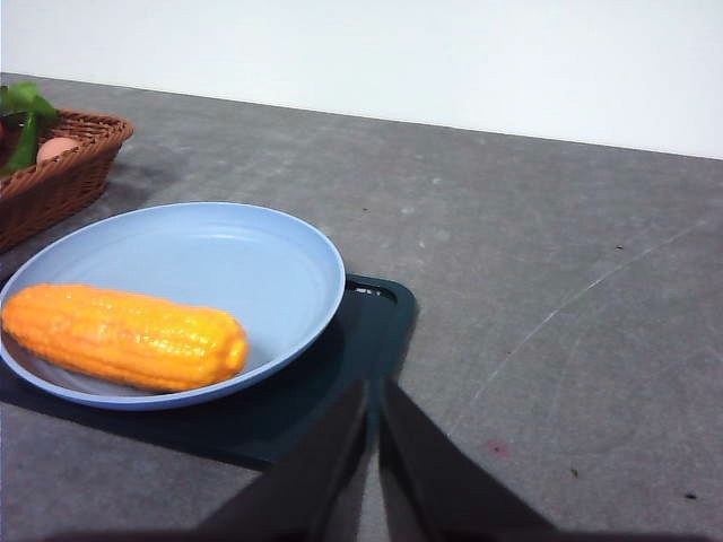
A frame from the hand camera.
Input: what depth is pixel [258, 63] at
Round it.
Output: 74 cm
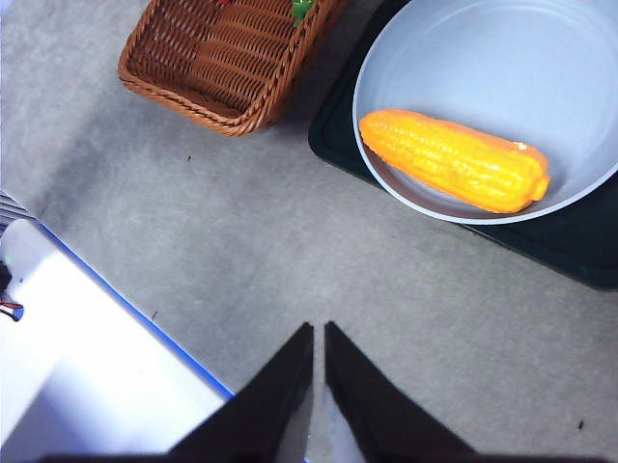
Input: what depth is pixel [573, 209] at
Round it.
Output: 29 cm
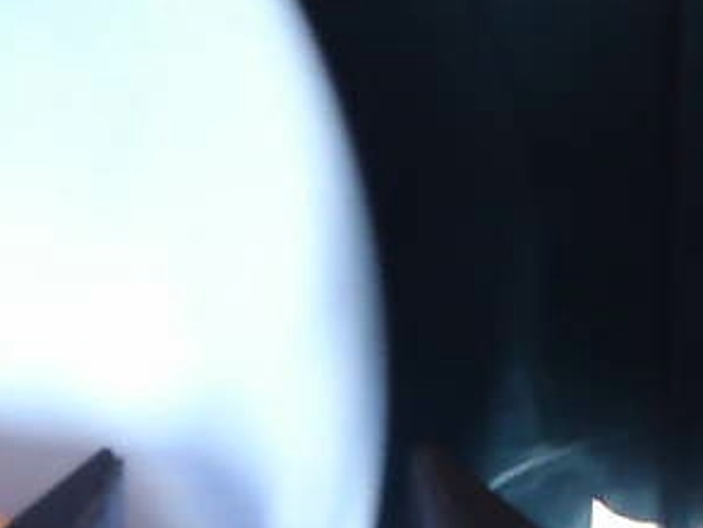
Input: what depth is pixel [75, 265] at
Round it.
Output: 18 cm
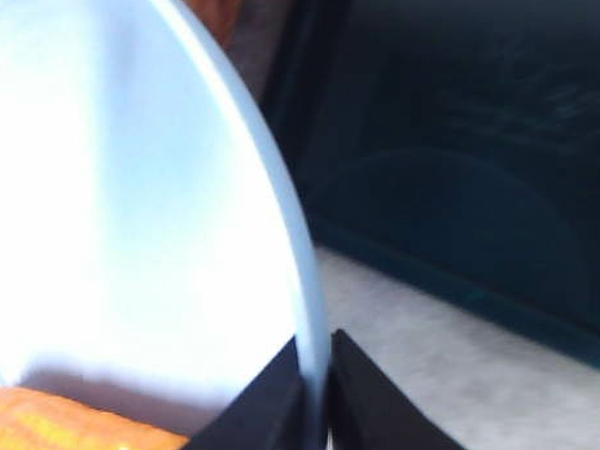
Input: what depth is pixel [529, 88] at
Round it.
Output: 21 cm
